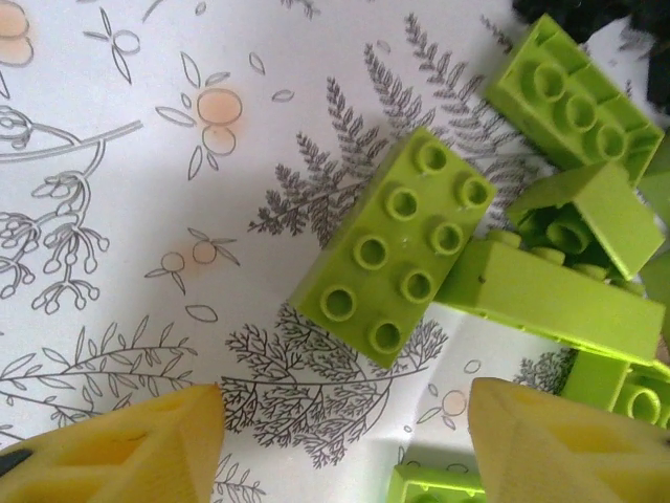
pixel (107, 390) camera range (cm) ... 11.1
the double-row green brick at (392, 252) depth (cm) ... 11.3
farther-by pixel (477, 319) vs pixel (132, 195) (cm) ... 2.7
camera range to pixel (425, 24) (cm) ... 13.9
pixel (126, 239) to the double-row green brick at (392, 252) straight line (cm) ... 7.4
